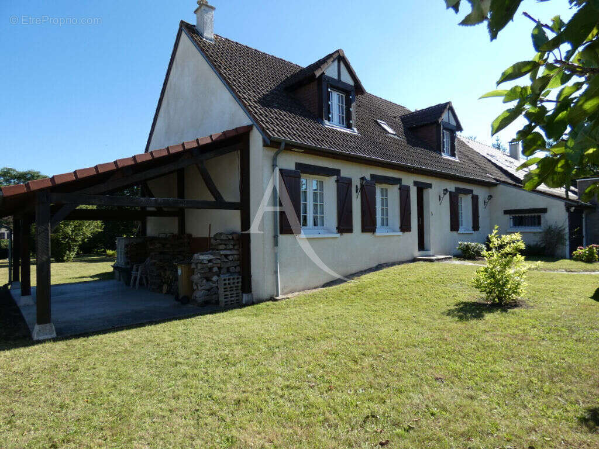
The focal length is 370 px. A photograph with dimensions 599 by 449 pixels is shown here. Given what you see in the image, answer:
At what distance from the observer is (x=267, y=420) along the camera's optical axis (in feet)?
10.8

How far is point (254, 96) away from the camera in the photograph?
391 inches

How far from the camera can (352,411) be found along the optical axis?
3393 mm

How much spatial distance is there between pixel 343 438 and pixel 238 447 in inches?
33.1

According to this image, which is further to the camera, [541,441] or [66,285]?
[66,285]

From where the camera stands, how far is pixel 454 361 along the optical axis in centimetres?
447

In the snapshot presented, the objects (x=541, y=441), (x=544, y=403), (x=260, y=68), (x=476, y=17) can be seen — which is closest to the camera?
(x=476, y=17)

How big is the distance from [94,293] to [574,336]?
11270 mm

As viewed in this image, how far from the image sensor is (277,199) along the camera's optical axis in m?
8.73

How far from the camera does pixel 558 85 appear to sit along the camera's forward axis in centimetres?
129

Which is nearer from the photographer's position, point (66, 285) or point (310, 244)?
point (310, 244)

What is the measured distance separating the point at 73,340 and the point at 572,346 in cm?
722

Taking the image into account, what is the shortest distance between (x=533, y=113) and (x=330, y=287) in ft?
26.9

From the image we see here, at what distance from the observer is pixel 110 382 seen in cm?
424

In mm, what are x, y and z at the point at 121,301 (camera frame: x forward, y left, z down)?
(9477, 4525, 1954)

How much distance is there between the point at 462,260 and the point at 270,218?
26.1ft

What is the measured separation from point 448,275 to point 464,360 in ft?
17.6

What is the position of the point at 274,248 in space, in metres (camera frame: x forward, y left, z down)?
(8.66, 0.59, 0.55)

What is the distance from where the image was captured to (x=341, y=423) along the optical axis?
3.22 metres

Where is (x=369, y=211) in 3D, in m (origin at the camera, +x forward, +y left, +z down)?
(11.19, -2.11, -0.38)

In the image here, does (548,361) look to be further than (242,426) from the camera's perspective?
Yes

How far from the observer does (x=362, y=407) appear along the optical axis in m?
3.47

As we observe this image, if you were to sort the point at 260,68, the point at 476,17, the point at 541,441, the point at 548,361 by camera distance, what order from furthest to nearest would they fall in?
the point at 260,68
the point at 548,361
the point at 541,441
the point at 476,17
